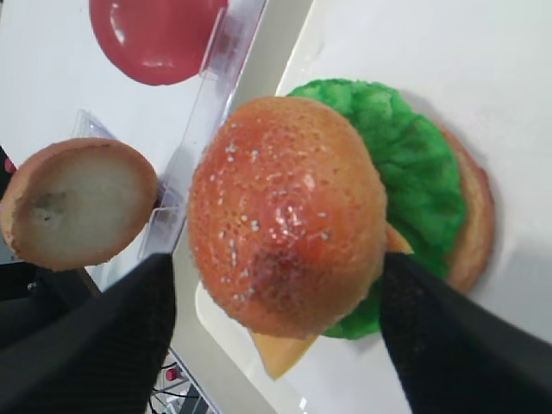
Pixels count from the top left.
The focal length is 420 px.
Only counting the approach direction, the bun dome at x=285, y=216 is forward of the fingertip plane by 7mm.
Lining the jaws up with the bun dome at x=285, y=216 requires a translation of 2mm to the right and 17mm up.
